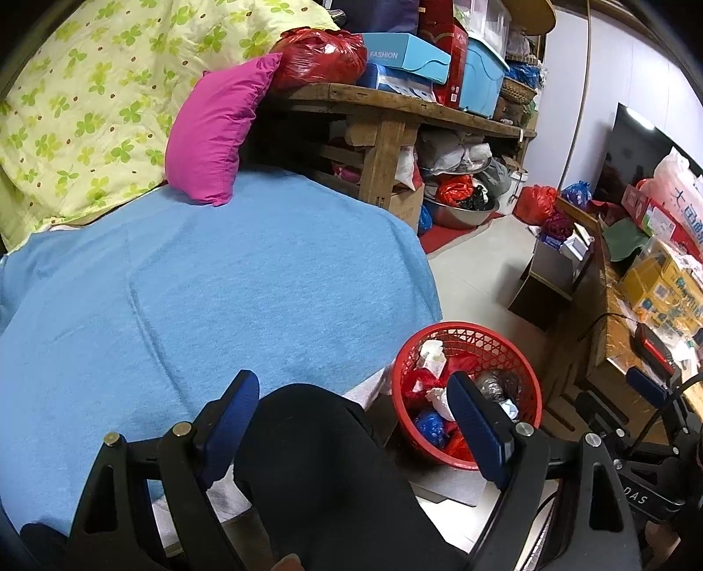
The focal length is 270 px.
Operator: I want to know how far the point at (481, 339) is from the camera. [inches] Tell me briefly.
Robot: The distance between the lens and the point at (481, 339) is 17 in.
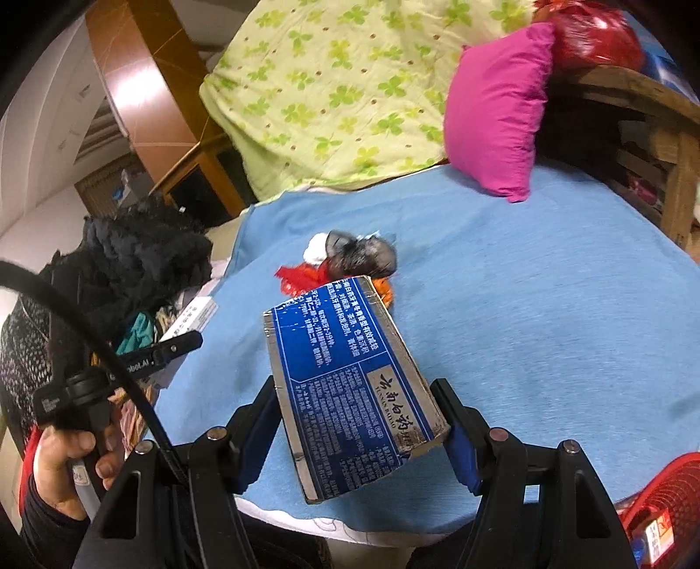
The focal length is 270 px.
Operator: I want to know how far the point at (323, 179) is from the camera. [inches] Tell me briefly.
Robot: The distance between the lens and the point at (323, 179) is 35 in.
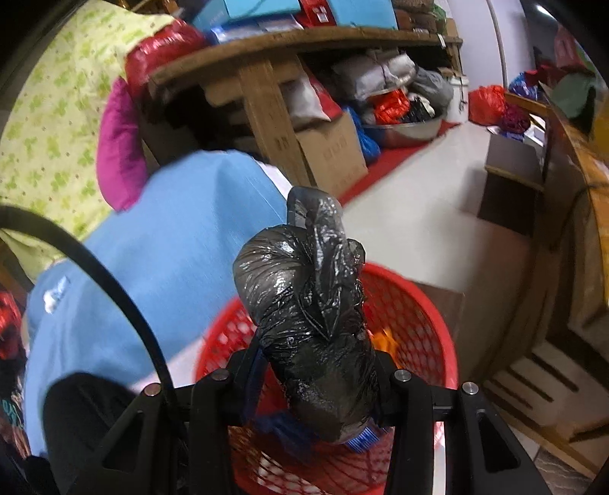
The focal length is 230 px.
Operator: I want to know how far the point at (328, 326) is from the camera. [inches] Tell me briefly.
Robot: The distance between the lens and the point at (328, 326) is 3 in.
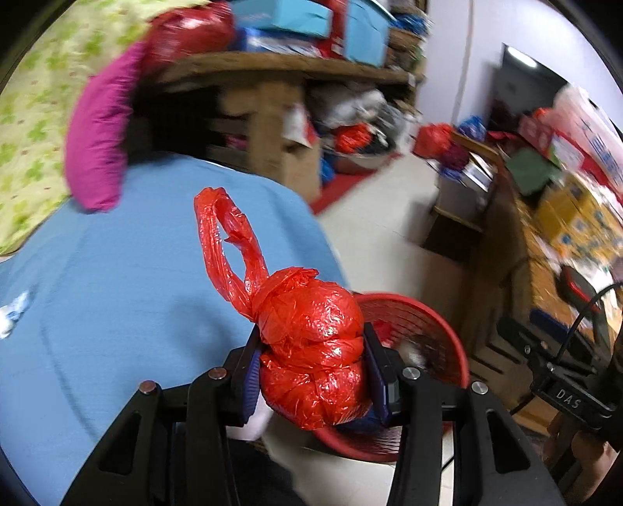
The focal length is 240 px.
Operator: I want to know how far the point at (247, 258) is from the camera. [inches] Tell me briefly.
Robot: The distance between the lens and the point at (247, 258) is 5 in.
